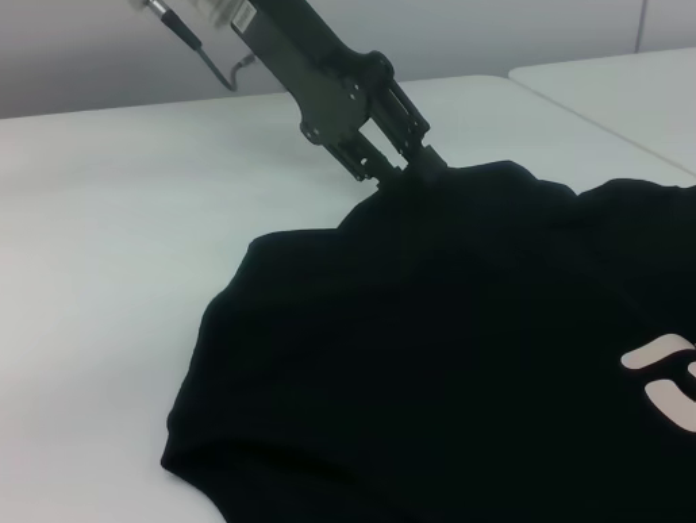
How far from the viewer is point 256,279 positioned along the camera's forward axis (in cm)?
46.2

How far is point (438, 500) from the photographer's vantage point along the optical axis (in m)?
0.314

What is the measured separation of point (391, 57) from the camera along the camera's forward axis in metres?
0.859

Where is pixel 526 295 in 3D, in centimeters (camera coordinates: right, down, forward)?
(9.8, 1.9, 44.7)

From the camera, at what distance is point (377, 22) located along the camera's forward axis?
838 mm

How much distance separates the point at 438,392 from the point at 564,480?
7.3cm

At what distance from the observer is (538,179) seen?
590 millimetres

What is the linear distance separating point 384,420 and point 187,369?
4.13 inches

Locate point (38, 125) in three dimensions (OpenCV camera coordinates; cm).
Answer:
(-26.4, -11.7, 71.1)

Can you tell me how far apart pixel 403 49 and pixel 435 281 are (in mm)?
462

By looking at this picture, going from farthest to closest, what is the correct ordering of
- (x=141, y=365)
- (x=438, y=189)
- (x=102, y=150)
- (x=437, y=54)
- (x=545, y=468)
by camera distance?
(x=437, y=54)
(x=102, y=150)
(x=438, y=189)
(x=141, y=365)
(x=545, y=468)

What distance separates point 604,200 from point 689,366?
17.9cm

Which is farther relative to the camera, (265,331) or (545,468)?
(265,331)

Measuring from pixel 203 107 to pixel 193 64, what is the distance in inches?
2.99

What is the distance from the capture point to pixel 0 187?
1.955 ft

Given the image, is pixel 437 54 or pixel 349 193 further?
pixel 437 54

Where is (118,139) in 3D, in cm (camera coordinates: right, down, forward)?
(-18.8, -10.0, 68.0)

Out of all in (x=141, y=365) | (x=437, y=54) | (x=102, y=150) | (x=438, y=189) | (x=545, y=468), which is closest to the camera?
(x=545, y=468)

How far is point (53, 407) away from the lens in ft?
1.233

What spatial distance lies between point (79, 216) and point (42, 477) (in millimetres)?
251

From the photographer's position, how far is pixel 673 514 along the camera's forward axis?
0.308 metres

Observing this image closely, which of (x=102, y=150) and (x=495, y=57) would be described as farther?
(x=495, y=57)

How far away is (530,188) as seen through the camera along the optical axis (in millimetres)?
555
